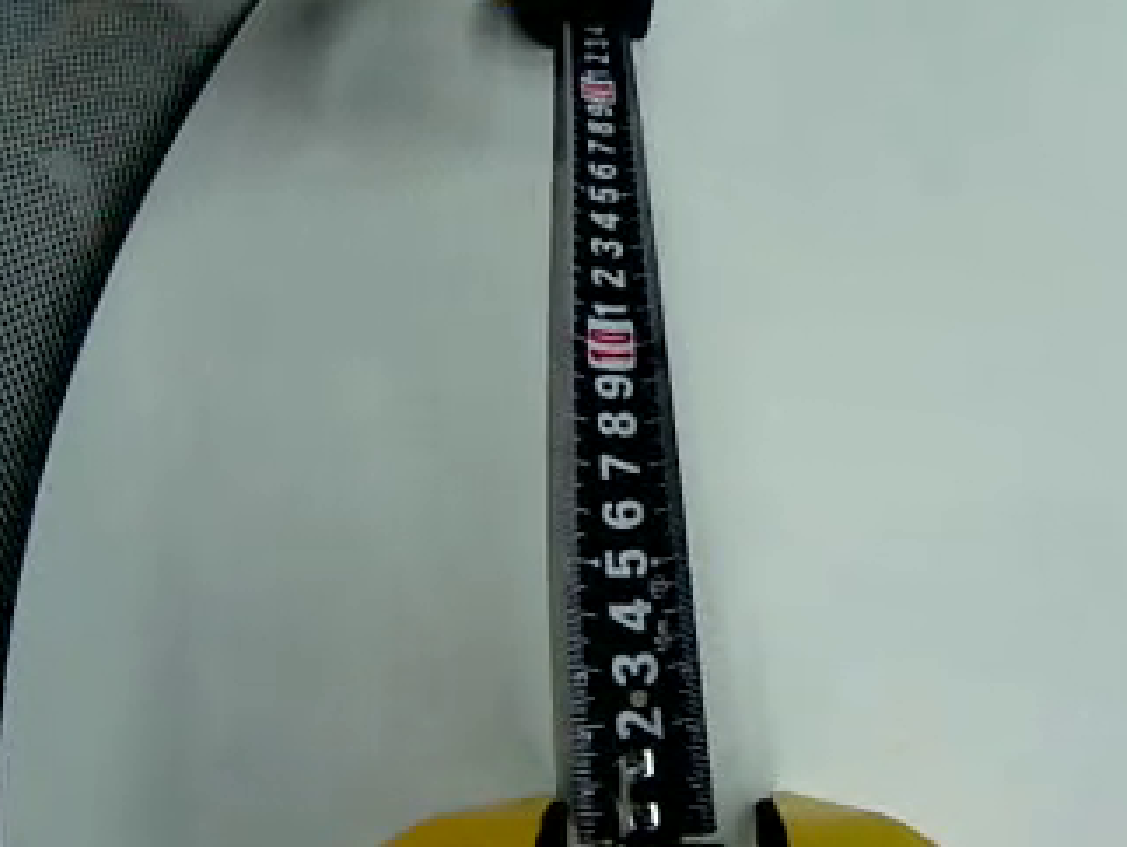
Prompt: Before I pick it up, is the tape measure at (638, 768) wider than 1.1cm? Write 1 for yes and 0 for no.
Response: 1

